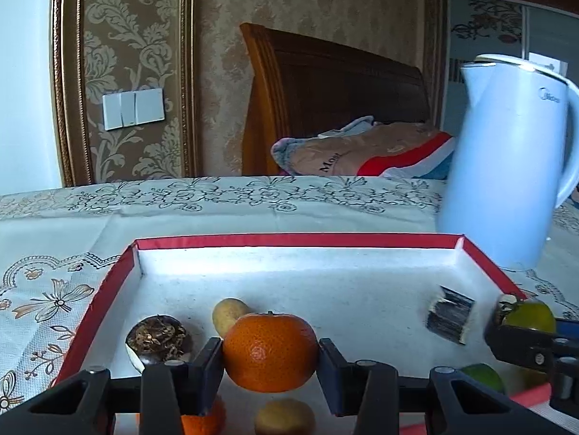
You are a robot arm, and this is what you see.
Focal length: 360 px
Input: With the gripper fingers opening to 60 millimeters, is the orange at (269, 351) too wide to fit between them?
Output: No
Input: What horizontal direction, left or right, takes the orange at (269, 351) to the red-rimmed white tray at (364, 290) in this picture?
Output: right
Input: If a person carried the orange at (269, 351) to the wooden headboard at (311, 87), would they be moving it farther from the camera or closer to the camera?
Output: farther
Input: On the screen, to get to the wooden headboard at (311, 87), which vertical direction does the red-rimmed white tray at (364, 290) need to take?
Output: up
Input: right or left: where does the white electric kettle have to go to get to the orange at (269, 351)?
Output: left
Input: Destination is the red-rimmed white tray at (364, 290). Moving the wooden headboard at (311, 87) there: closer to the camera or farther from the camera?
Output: closer
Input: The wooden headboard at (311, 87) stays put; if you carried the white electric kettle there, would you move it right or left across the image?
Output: left
